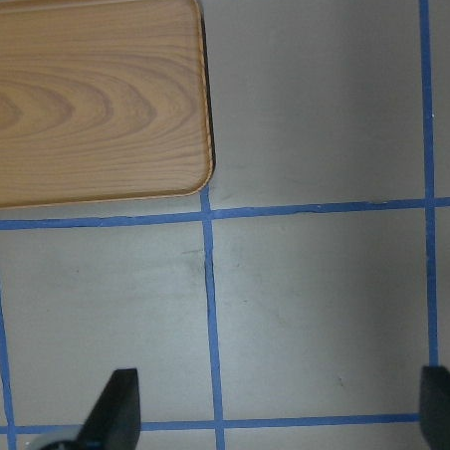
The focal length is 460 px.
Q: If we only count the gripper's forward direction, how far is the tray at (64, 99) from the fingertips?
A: 35.7 cm from the fingertips.
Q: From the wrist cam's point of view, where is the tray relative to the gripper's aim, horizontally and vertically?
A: 20.4 cm to the left and 14.4 cm up, roughly.
